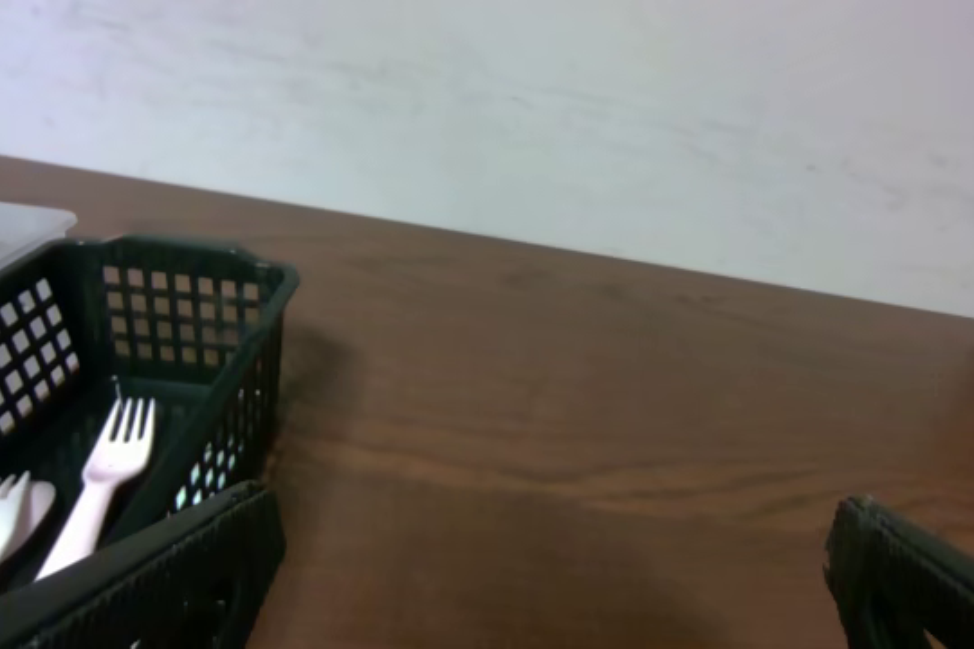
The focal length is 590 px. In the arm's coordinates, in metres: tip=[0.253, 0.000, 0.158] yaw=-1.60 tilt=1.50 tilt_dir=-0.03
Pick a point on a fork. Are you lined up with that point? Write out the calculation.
Fork: pixel (103, 458)
Spot straight below the gripper: below the picture
Gap right in the picture ~ -0.201 m
Gap up in the picture ~ 0.145 m
Picture right, in the arm's axes = (cos(yaw), sin(yaw)) = (cos(-1.60), sin(-1.60)) = (-0.029, -1.000)
Picture up, in the arm's axes = (-sin(yaw), cos(yaw)) = (1.000, -0.029)
Move = gap right * picture right + gap up * picture up = -0.201 * (-0.029, -1.000) + 0.145 * (1.000, -0.029) = (0.151, 0.197) m
New position = tip + move = (0.253, 0.000) + (0.151, 0.197) = (0.404, 0.197) m
Distance to move = sqrt(0.151**2 + 0.197**2) = 0.248 m
Lined up (within 0.02 m)? 0.248 >= 0.02, so no
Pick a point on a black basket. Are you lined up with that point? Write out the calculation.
Black basket: pixel (177, 334)
Spot straight below the gripper: below the picture
Gap right in the picture ~ -0.201 m
Gap up in the picture ~ 0.216 m
Picture right, in the arm's axes = (cos(yaw), sin(yaw)) = (cos(-1.60), sin(-1.60)) = (-0.029, -1.000)
Picture up, in the arm's axes = (-sin(yaw), cos(yaw)) = (1.000, -0.029)
Move = gap right * picture right + gap up * picture up = -0.201 * (-0.029, -1.000) + 0.216 * (1.000, -0.029) = (0.222, 0.195) m
New position = tip + move = (0.253, 0.000) + (0.222, 0.195) = (0.475, 0.195) m
Distance to move = sqrt(0.222**2 + 0.195**2) = 0.295 m
Lined up (within 0.02 m)? 0.295 >= 0.02, so no
